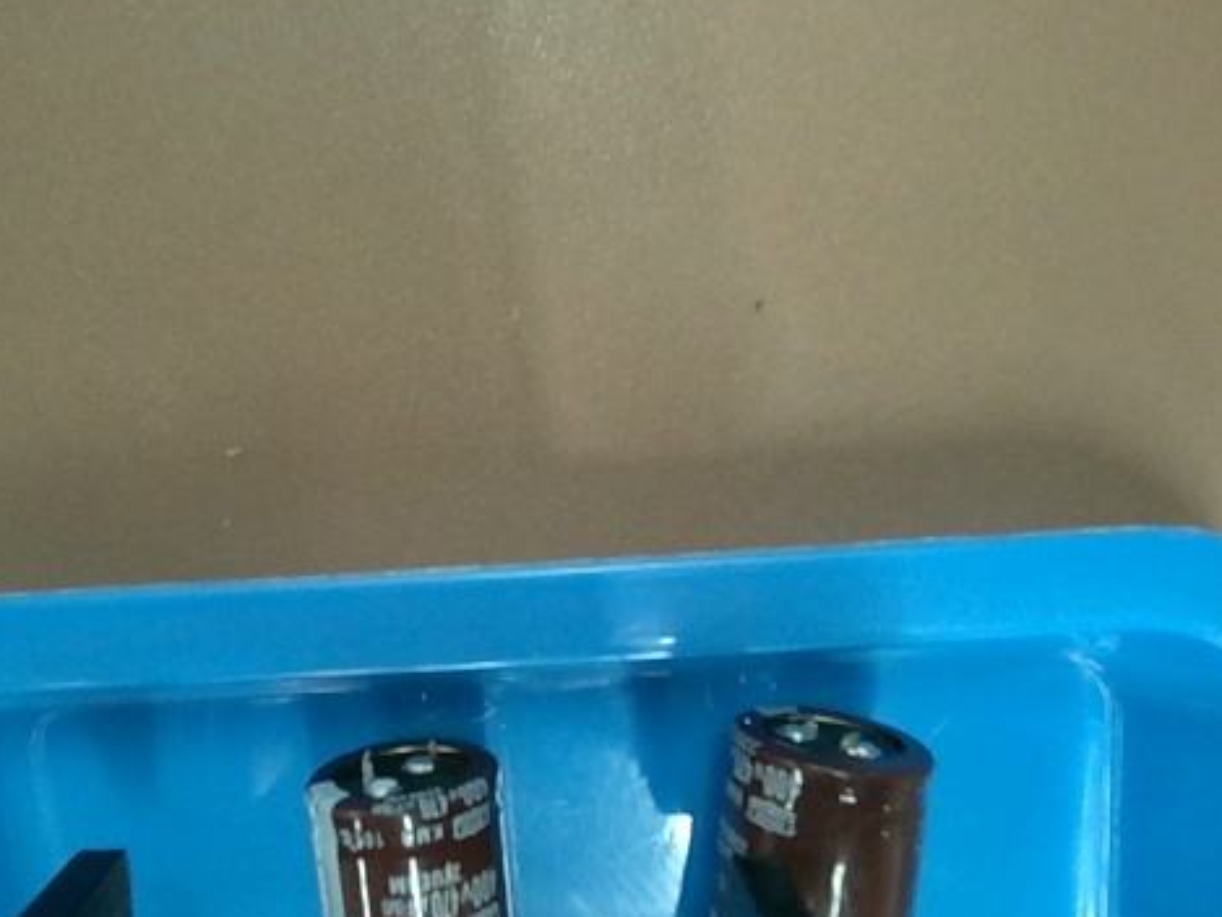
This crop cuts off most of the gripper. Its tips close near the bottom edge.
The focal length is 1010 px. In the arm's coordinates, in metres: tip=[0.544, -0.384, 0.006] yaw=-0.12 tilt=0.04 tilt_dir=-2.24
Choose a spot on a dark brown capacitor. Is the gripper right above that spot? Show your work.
Dark brown capacitor: at (407, 814)
Spot straight below the gripper: (429, 908)
Error right in the picture ~ -0.001 m
Error up in the picture ~ 0.023 m
Picture right, in the arm's axes = (cos(yaw), sin(yaw)) = (cos(-0.12), sin(-0.12)) = (0.993, -0.120)
Picture up, in the arm's axes = (-sin(yaw), cos(yaw)) = (0.120, 0.993)
Move = error right * picture right + error up * picture up = -0.001 * (0.993, -0.120) + 0.023 * (0.120, 0.993) = (0.002, 0.023) m
Target = tip + move = (0.544, -0.384) + (0.002, 0.023) = (0.546, -0.361) m
Distance to move = sqrt(0.002**2 + 0.023**2) = 0.023 m
Lined up (within 0.02 m)? 0.023 >= 0.02, so no
